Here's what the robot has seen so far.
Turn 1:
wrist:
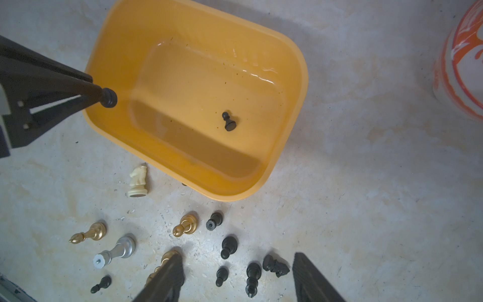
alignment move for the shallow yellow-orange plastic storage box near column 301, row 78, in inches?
2.2 inches to the right, 3.1 inches up.

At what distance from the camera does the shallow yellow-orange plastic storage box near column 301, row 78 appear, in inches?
6.2 inches.

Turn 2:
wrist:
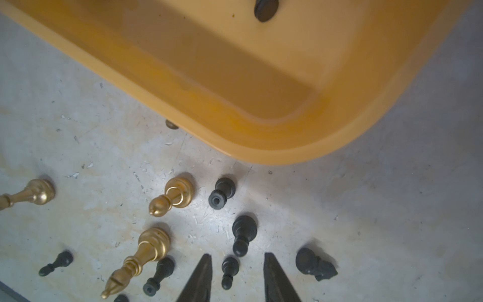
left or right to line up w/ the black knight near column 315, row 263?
Right.

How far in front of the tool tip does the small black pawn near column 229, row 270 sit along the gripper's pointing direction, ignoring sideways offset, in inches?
1.0 inches.

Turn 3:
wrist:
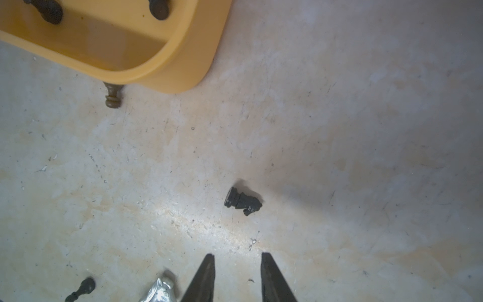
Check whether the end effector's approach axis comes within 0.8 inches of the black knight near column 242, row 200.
Yes.

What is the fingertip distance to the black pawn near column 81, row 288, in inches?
8.4 inches.

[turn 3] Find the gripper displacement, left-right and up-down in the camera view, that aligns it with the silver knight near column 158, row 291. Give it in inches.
3.1 inches to the left, 3.8 inches down.

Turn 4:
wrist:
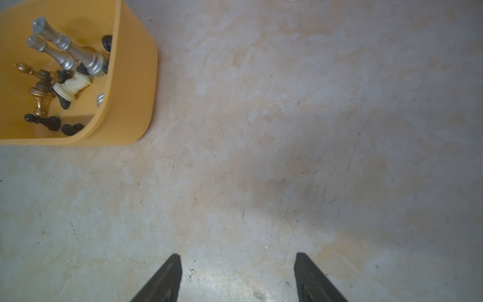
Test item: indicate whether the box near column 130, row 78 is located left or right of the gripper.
Left.

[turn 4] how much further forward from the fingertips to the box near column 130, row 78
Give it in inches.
4.8 inches.

